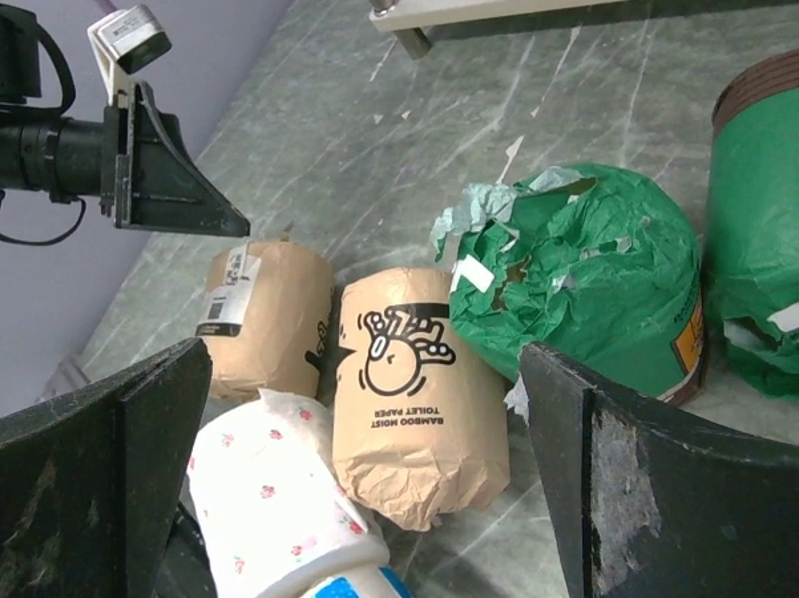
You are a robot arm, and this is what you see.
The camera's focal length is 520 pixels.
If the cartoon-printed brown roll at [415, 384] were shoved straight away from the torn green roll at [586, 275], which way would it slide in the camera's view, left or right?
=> Left
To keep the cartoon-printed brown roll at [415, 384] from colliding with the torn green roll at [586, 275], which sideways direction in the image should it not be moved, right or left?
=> Right
